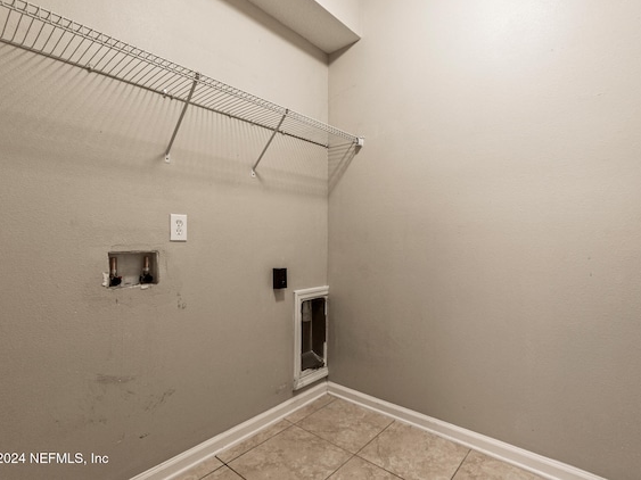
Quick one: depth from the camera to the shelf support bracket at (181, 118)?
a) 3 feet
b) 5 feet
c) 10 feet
b
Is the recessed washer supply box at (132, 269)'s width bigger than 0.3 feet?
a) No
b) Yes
b
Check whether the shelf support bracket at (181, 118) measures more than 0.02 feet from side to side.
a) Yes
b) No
a
